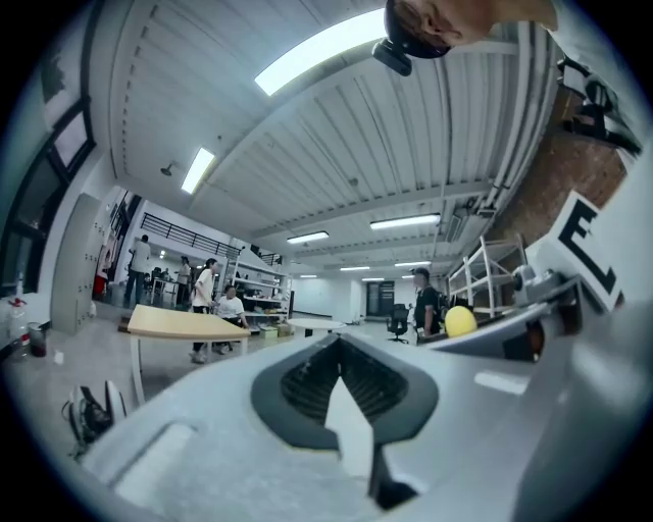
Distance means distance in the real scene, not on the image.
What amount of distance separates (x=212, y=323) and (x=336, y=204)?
2.40 m

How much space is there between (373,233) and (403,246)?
808 mm

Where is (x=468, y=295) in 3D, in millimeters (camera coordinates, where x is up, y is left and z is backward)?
(-586, -2262, -2010)

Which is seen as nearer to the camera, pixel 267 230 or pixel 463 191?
pixel 463 191

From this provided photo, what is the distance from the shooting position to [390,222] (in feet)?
7.60

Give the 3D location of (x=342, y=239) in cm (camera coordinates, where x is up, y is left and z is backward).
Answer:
(53.0, -27.5, -389.2)

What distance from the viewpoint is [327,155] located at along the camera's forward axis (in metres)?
1.60

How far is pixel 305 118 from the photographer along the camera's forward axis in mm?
1162

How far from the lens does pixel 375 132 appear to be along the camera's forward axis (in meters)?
1.25

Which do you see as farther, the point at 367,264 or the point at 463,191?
the point at 367,264

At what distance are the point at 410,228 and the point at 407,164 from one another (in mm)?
1765

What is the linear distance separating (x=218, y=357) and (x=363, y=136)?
330.5 cm

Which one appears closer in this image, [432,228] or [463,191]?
[463,191]

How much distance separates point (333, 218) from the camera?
104.75 inches

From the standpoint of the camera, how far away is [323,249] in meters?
4.54

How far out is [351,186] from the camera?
6.821ft

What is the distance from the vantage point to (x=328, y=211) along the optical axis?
2729mm
